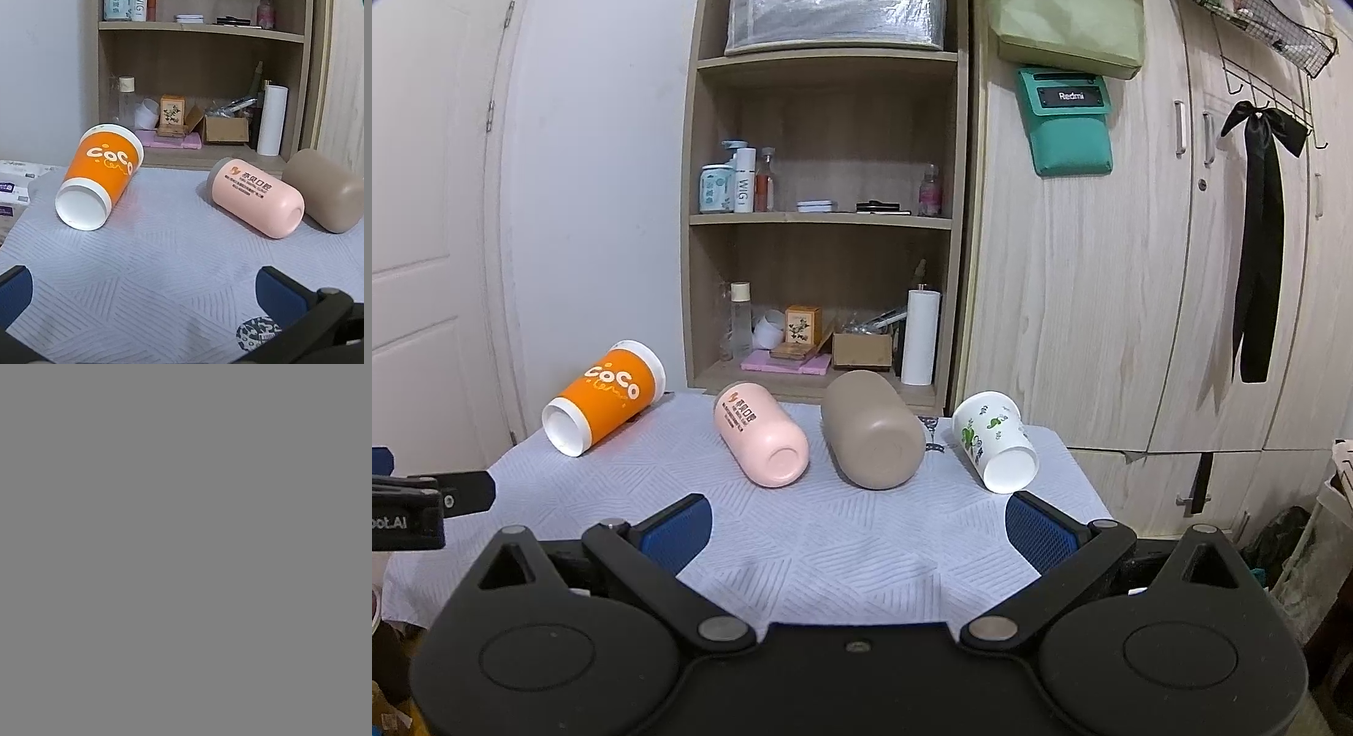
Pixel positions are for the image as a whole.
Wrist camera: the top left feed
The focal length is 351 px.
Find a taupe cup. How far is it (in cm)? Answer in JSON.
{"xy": [326, 189], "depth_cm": 37.1}
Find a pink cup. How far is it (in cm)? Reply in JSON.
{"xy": [258, 196], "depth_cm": 36.9}
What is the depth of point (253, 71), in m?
0.991
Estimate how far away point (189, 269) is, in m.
0.327
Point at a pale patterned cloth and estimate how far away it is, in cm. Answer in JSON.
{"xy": [160, 274], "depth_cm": 32.1}
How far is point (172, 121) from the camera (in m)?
0.977
